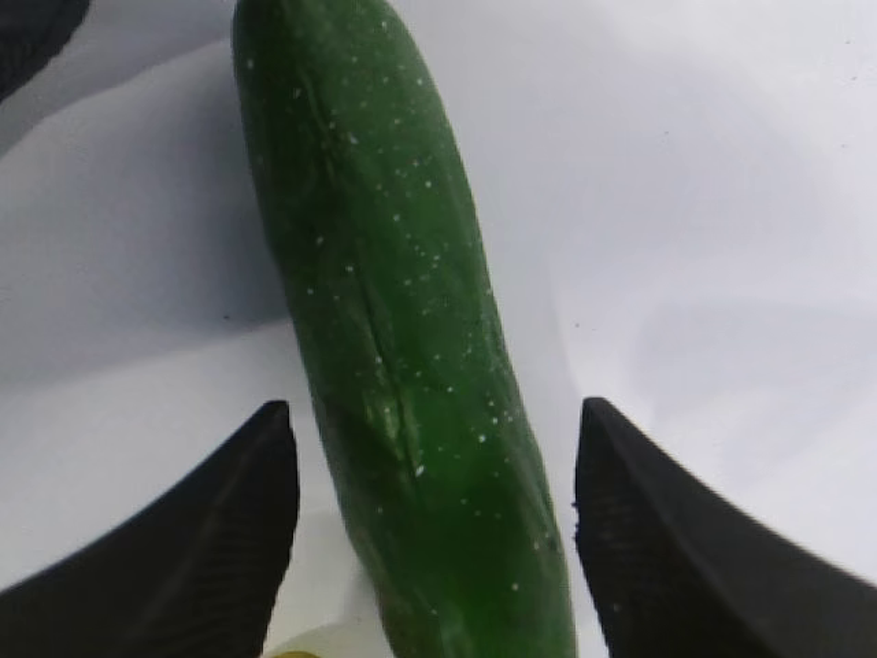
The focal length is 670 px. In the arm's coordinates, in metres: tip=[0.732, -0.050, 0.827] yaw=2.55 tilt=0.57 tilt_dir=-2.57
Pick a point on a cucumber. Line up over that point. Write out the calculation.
Cucumber: pixel (392, 342)
Where the gripper would land: (435, 445)
Gap right in the picture ~ -0.009 m
Gap up in the picture ~ 0.018 m
Picture right, in the arm's axes = (cos(yaw), sin(yaw)) = (cos(2.55), sin(2.55)) = (-0.830, 0.558)
Picture up, in the arm's axes = (-sin(yaw), cos(yaw)) = (-0.558, -0.830)
Move = gap right * picture right + gap up * picture up = -0.009 * (-0.830, 0.558) + 0.018 * (-0.558, -0.830) = (-0.003, -0.020) m
Target = tip + move = (0.732, -0.050) + (-0.003, -0.020) = (0.729, -0.070) m
Distance to move = sqrt((-0.003)**2 + (-0.020)**2) = 0.02022 m
Lined up before the move (within 0.02 m)? 0.02022 >= 0.02, so no
